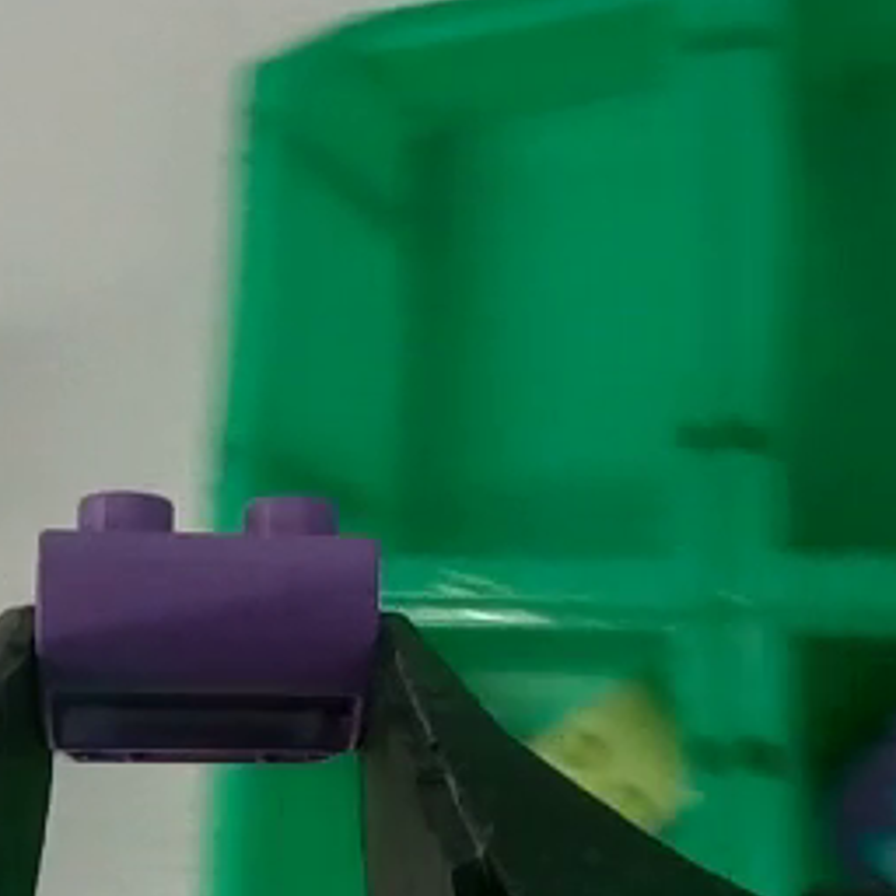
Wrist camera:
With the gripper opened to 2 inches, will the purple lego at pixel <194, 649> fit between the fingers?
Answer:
yes
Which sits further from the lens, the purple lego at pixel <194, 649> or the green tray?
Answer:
the green tray
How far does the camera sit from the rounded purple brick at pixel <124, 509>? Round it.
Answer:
5 inches
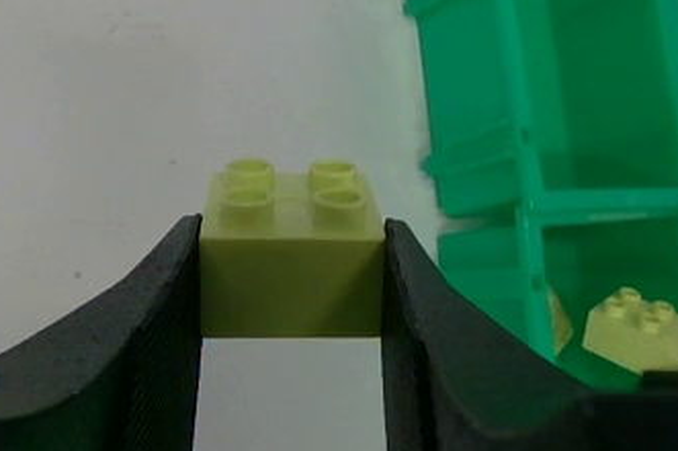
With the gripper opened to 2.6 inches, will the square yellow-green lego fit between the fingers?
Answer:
yes
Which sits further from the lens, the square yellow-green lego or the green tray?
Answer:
the green tray
